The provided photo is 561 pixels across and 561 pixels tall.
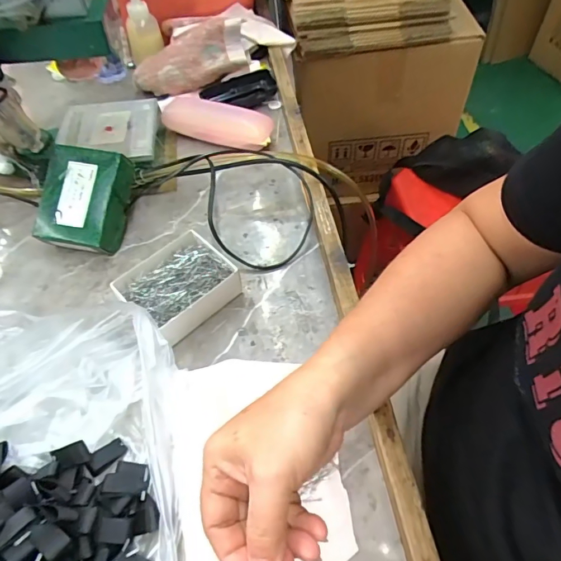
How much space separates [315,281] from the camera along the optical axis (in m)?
0.47

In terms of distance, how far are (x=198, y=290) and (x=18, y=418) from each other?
7.14 inches

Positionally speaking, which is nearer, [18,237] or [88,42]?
[88,42]

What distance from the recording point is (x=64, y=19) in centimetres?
41.7

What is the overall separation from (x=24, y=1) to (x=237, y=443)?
411mm

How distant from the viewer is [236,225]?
0.52 m

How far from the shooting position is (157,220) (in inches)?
20.61

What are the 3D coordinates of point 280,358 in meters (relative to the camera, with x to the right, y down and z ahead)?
(0.000, 0.073, 0.418)

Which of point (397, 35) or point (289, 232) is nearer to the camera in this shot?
point (289, 232)

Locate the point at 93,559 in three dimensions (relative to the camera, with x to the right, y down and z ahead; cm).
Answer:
(-13.1, 19.6, 31.1)

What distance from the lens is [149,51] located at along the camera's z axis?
696 mm

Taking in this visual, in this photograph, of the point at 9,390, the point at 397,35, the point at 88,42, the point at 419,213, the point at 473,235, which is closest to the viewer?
the point at 473,235

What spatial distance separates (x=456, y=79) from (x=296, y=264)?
1.737 feet

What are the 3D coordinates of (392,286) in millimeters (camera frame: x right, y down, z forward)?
(81, 5, 319)

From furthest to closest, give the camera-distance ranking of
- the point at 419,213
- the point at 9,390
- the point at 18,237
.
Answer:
the point at 419,213
the point at 18,237
the point at 9,390

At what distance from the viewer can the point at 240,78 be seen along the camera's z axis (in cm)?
63.3

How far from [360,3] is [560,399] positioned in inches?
26.07

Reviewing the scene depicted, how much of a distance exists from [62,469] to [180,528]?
10.6 cm

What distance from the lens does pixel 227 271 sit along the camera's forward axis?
0.44 m

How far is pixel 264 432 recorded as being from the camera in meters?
0.24

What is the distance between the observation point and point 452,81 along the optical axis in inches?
30.61

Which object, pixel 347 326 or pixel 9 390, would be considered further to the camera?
pixel 9 390

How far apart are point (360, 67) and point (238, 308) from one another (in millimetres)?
500
